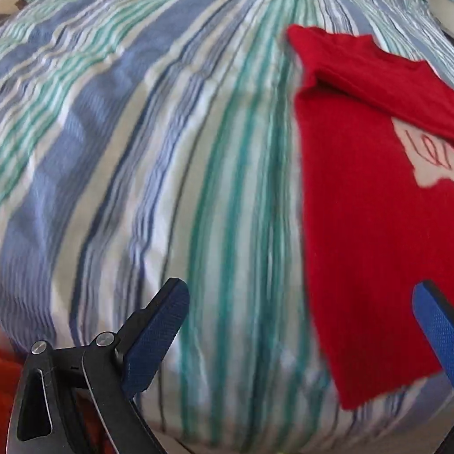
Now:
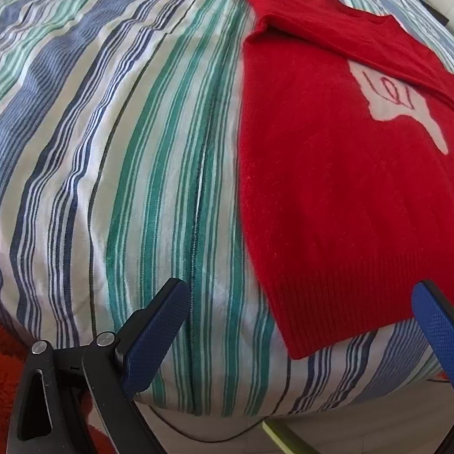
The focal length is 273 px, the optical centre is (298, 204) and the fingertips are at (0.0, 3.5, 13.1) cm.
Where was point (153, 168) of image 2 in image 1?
[223, 244]
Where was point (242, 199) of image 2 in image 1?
[309, 277]
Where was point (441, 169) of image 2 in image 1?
out of view
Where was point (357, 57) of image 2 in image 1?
[400, 114]
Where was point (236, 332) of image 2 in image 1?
[297, 389]
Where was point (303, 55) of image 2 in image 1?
[351, 115]
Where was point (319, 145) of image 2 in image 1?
[374, 219]
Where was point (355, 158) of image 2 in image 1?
[404, 229]
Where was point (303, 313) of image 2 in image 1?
[356, 373]
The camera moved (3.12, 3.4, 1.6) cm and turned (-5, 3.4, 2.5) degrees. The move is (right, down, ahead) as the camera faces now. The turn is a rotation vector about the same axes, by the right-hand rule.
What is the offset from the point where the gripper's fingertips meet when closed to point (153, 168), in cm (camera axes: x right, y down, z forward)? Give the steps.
Match in image 1: (223, 244)
Lens distortion: too large to triangulate
Depth: about 14.7 cm
Right of the camera: about -8.7 cm
Down from the camera: about -2.2 cm
From the fingertips = (right, down, depth) - fingertips = (-8.7, -2.2, 14.7) - (0.0, 3.5, 13.1) = (-8.7, -5.7, 1.6) cm
If I closed now, would that point be between the fingertips? no
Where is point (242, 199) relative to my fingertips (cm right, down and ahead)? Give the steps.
Match in image 1: (309, 277)
Lens distortion: small
Corrected for the turn = (309, 277) rotated by (5, -3.4, -2.5) degrees = (295, 252)
Parallax in x = 295 - 242 = 53 px
Pixels from centre = 295 - 298 = -3 px
Depth = (focal length * move right - pixels from centre * move ahead) / parallax = (273 * 3.12 - (-3) * 1.6) / 53 = (851.76 - (-4.8)) / 53 = 856.56 / 53 = 16.2 cm
Right of the camera = (x - centre x) * depth / focal length = (242 - 298) * 16.2 / 273 = -3.3 cm
Down from the camera = (y - centre y) * depth / focal length = (199 - 204) * 16.2 / 273 = -0.3 cm
From the fingertips = (right, down, depth) - fingertips = (-3.3, -0.3, 16.2) - (0.0, 3.5, 13.1) = (-3.3, -3.8, 3.1) cm
If I closed now, would that point be between the fingertips? no
